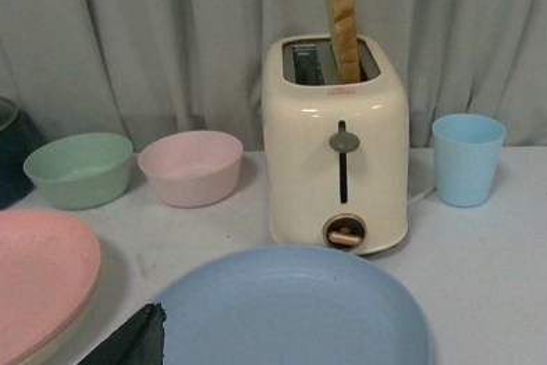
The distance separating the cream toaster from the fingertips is 348 millimetres.
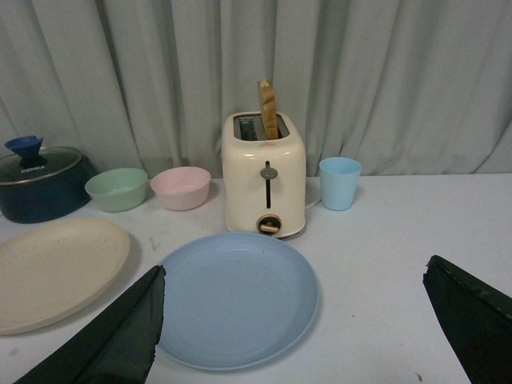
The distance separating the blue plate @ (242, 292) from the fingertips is 346 millimetres.
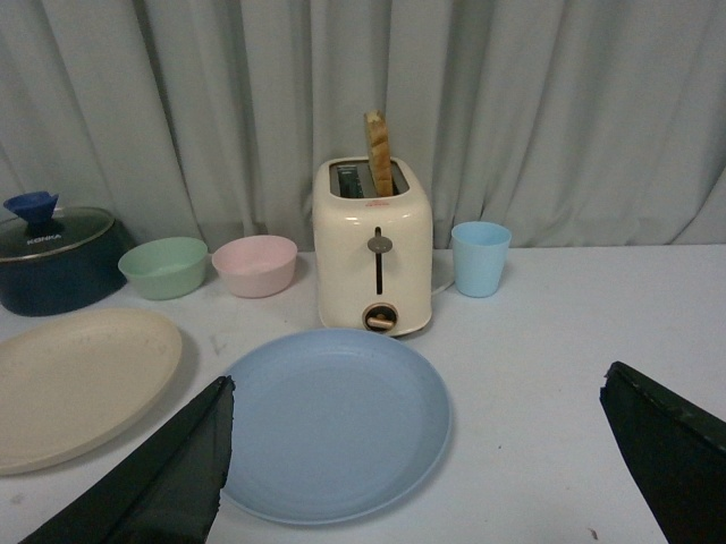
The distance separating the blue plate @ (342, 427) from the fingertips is 333 millimetres.
